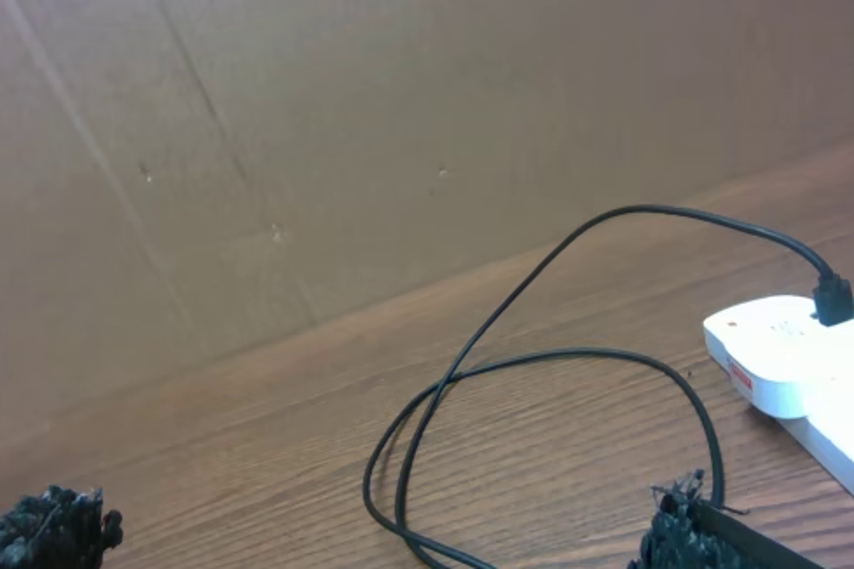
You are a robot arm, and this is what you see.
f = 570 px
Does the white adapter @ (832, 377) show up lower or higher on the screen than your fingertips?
Higher
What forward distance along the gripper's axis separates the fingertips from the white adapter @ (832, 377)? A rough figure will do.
6 in
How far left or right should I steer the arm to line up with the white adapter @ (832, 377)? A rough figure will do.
Right by 8 in
